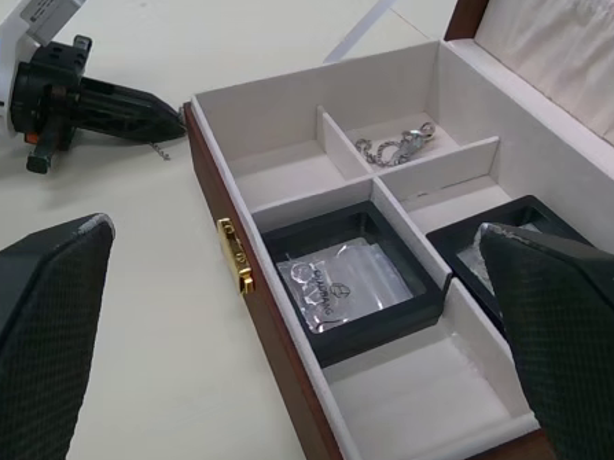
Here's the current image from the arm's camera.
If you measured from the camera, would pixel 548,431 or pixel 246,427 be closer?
Should be pixel 548,431.

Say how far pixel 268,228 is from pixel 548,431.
Just about 199 mm.

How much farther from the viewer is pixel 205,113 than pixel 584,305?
It's 226 mm farther away.

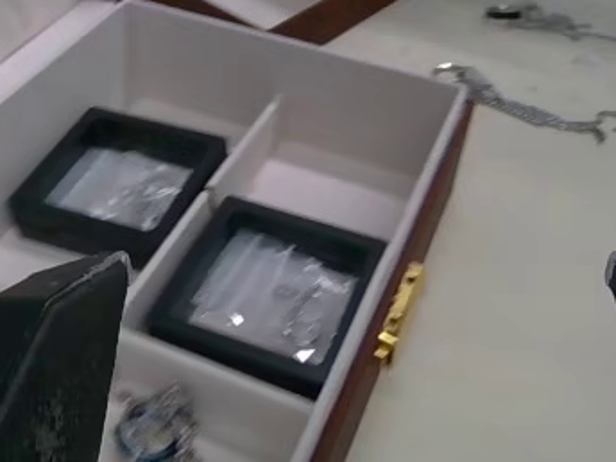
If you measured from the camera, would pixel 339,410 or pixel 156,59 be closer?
Should be pixel 339,410.

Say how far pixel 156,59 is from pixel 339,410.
Just about 205 mm.

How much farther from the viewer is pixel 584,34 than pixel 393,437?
It's 186 mm farther away.

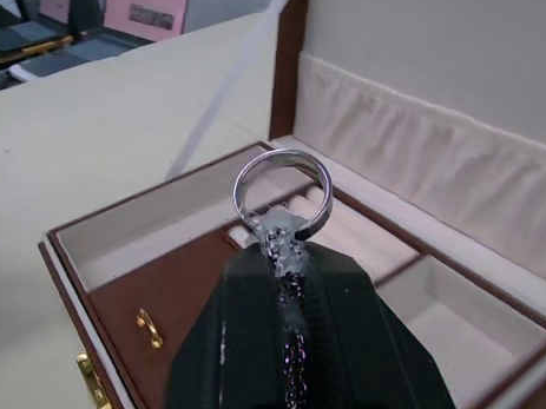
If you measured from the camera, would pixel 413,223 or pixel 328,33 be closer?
Should be pixel 413,223.

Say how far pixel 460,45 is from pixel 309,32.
Just about 110 mm.

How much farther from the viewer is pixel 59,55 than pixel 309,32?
It's 833 mm farther away.

